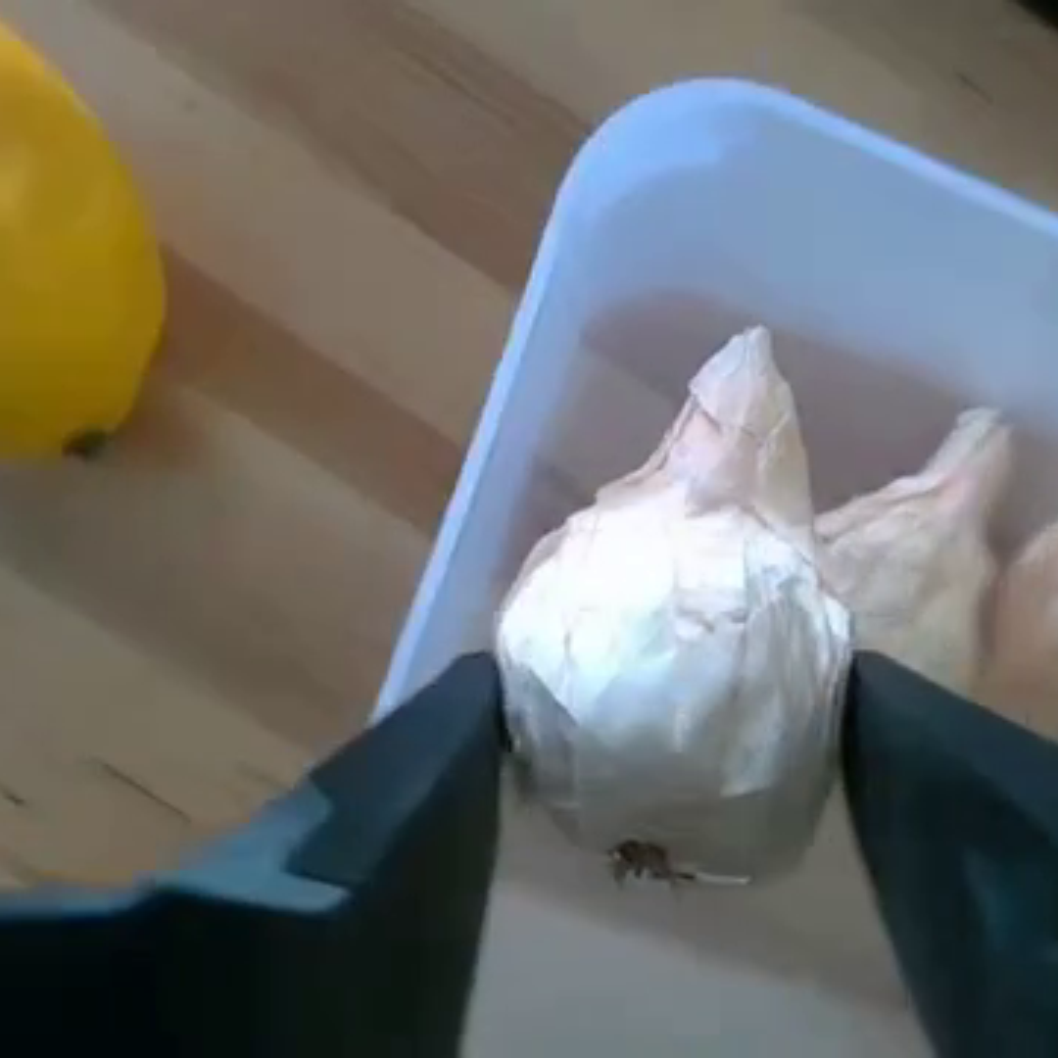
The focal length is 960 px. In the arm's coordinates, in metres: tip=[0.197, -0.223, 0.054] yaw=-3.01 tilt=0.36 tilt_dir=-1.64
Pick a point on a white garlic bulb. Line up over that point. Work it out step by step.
White garlic bulb: at (674, 662)
Where the gripper would land: (689, 694)
Gap right in the picture ≈ -0.005 m
Gap up in the picture ≈ 0.007 m
Picture right, in the arm's axes = (cos(yaw), sin(yaw)) = (cos(-3.01), sin(-3.01)) = (-0.991, -0.131)
Picture up, in the arm's axes = (-sin(yaw), cos(yaw)) = (0.131, -0.991)
Move = gap right * picture right + gap up * picture up = -0.005 * (-0.991, -0.131) + 0.007 * (0.131, -0.991) = (0.006, -0.006) m
New position = tip + move = (0.197, -0.223) + (0.006, -0.006) = (0.203, -0.229) m
Length of the move = sqrt(0.006^2 + (-0.006)^2) = 0.008 m
Lined up before the move (within 0.02 m)? 0.008 < 0.02, so yes
